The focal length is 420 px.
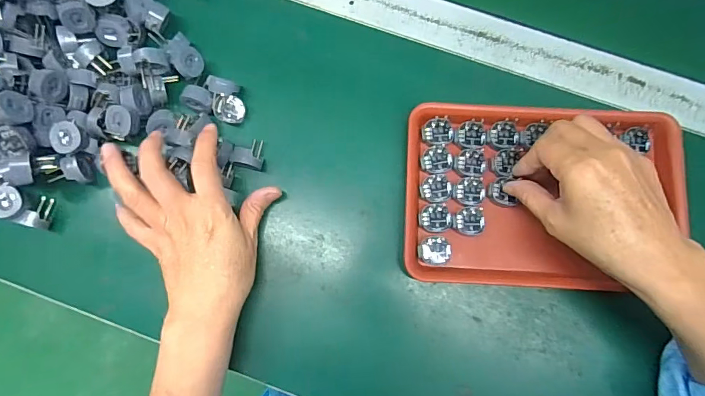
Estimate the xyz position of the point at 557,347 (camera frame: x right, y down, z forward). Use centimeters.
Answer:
(17.9, 13.0, 36.3)

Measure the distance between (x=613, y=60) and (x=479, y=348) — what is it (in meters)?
0.301

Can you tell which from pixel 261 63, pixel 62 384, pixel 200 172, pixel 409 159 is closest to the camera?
pixel 200 172

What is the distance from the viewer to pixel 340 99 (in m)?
0.408

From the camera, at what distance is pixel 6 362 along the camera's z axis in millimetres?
1011

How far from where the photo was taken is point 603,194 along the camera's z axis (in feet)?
0.906

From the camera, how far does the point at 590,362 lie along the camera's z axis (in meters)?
0.361

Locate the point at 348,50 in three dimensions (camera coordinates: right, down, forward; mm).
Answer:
(-4, -146, 411)

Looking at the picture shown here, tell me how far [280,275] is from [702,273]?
311mm

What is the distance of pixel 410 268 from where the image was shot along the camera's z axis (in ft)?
1.169

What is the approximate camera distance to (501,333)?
366 millimetres

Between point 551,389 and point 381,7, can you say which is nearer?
point 551,389

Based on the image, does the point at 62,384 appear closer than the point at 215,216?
No

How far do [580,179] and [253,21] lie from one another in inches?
13.09

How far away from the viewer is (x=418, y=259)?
0.364 metres

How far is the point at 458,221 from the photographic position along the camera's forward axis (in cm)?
36.8

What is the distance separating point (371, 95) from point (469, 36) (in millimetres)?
111

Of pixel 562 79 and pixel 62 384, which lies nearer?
pixel 562 79

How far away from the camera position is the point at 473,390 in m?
0.360

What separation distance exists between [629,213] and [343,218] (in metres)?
0.219

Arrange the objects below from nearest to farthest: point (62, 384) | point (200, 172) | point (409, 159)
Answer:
point (200, 172) → point (409, 159) → point (62, 384)

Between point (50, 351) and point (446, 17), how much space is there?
1.164 metres

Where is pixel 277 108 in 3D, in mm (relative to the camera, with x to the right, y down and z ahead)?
(-73, -87, 403)
